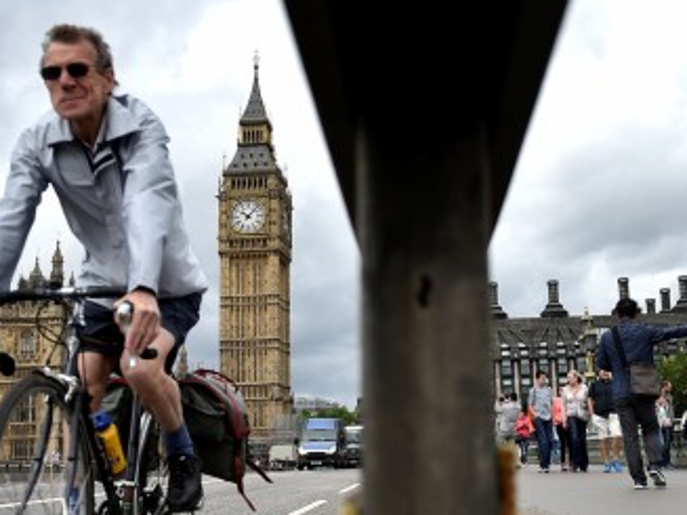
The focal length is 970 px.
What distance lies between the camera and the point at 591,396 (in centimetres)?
1561

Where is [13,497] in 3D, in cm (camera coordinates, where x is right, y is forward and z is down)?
(-89, 272, 65)

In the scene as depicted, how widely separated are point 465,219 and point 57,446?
1.95 meters

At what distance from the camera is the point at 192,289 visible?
11.4 feet

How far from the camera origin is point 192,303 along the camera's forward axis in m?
3.61

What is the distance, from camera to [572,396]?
53.3 feet

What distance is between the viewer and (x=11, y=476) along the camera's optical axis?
8.49ft

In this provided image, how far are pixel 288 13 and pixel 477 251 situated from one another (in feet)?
1.25

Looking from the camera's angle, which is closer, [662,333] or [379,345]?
[379,345]

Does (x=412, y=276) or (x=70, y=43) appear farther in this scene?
(x=70, y=43)

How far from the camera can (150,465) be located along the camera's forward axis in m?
3.41

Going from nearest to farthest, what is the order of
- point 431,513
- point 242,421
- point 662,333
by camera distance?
point 431,513, point 242,421, point 662,333

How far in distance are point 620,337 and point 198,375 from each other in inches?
263

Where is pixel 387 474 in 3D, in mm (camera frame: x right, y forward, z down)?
(56, 1210, 272)

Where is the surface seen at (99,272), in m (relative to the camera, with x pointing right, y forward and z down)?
(-0.81, 3.34, 0.05)

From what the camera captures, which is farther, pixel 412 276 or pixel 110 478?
pixel 110 478

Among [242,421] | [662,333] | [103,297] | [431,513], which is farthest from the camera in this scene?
[662,333]

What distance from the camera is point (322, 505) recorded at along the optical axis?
34.8 ft

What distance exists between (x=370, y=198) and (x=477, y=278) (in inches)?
6.9

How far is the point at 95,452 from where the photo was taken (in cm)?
300

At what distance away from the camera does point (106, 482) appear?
304cm

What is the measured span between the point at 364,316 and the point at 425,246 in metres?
0.12

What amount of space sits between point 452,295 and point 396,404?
0.52 ft
